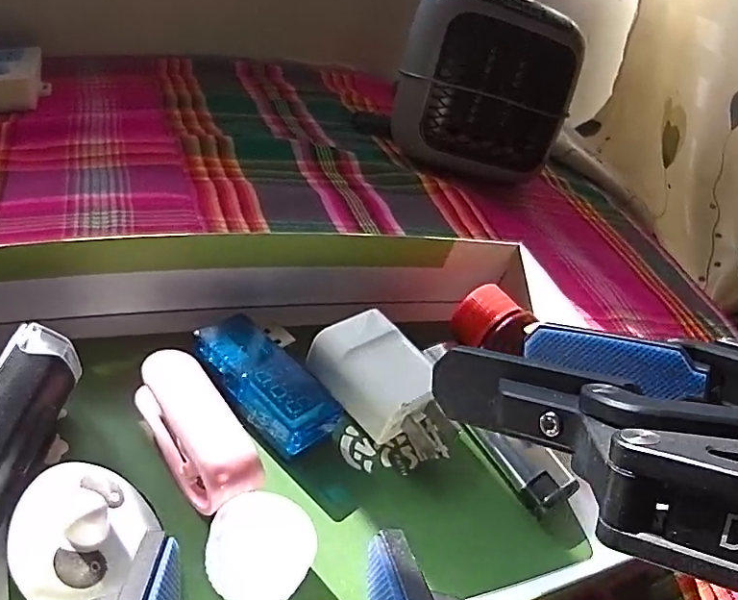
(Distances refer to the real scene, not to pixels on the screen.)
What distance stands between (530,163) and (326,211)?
0.170 m

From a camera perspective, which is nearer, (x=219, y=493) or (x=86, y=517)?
(x=86, y=517)

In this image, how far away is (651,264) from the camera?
411 millimetres

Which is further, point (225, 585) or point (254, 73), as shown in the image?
point (254, 73)

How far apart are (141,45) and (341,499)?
1.401 ft

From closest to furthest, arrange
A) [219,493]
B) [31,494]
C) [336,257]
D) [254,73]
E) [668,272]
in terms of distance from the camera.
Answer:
[31,494], [219,493], [336,257], [668,272], [254,73]

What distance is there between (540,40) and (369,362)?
0.272 m

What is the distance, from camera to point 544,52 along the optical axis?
35.6 cm

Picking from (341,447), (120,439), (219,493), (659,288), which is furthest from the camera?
(659,288)

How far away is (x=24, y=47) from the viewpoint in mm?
358

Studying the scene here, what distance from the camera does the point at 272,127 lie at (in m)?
0.385

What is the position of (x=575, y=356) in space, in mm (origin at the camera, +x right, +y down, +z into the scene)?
(63, 15, 172)

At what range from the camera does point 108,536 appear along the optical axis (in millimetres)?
124

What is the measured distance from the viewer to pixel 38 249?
0.577 feet

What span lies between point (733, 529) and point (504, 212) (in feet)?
1.049

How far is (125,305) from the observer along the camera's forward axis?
20.2 centimetres

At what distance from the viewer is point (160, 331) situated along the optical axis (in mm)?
206

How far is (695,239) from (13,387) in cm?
60.6

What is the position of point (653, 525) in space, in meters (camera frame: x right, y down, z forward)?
(0.047, 0.034, 0.083)

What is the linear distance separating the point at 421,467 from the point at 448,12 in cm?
27.8

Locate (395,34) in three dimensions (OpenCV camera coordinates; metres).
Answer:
(0.033, -0.252, 0.522)

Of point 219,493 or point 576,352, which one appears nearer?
point 219,493

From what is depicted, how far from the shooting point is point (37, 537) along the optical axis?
0.372 ft
